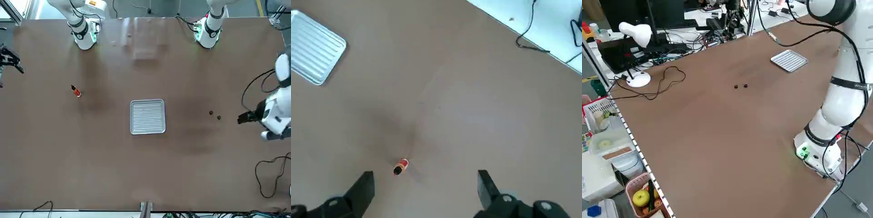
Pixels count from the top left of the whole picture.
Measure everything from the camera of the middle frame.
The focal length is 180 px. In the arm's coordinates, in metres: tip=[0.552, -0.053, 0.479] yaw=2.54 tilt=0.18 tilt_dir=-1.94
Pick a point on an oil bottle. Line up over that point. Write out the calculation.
Oil bottle: at (400, 166)
Going straight down, the gripper lands at: (441, 132)
Gap right in the image ≈ -0.125 m
Gap up in the image ≈ -0.097 m
Image right, in the arm's axes = (cos(yaw), sin(yaw)) = (cos(2.54), sin(2.54)) = (-0.824, 0.566)
Image up, in the arm's axes = (-sin(yaw), cos(yaw)) = (-0.566, -0.824)
Move = gap right * image right + gap up * image up = -0.125 * (-0.824, 0.566) + (-0.097) * (-0.566, -0.824) = (0.158, 0.009) m
Target = tip + move = (0.552, -0.053) + (0.158, 0.009) = (0.710, -0.044) m
Distance to move = sqrt(0.158^2 + 0.009^2) = 0.158 m
Lined up to begin with (within 0.02 m)? 0.158 >= 0.02, so no
